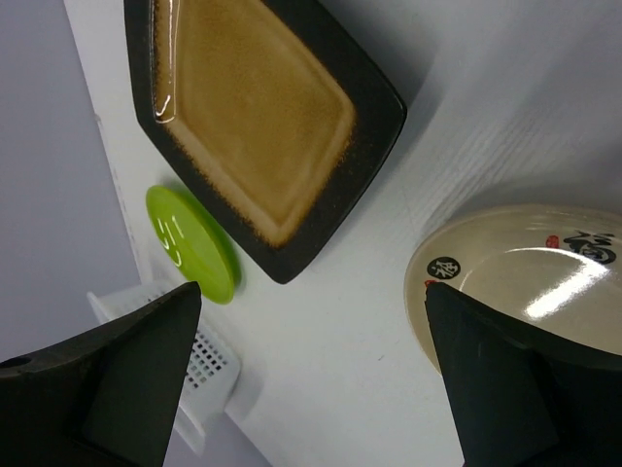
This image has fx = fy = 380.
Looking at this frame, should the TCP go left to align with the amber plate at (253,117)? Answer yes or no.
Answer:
Yes
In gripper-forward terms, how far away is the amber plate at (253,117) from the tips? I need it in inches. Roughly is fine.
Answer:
Close to 5 in.
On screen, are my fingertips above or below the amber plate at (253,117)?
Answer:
The fingertips appear below the amber plate at (253,117) in the image.
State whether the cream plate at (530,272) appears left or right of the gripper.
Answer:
Right, judging by the image.
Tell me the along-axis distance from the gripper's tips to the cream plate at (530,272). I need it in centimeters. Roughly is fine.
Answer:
2 cm ahead.
